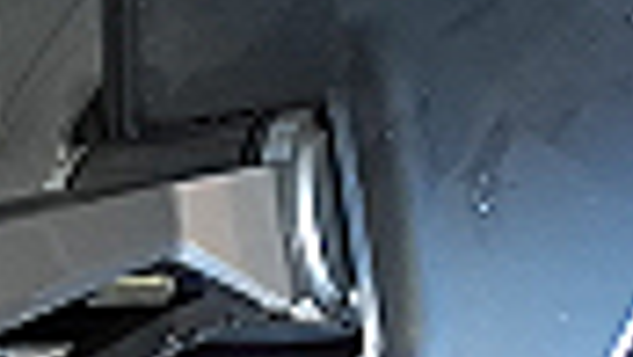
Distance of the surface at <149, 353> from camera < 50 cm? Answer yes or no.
Yes
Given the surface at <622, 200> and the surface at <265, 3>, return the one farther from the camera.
The surface at <265, 3>
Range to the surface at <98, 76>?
About 48.0 cm
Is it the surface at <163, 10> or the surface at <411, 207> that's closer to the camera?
The surface at <411, 207>
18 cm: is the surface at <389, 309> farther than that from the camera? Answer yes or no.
Yes
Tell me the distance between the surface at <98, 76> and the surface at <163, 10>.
About 7.5 cm
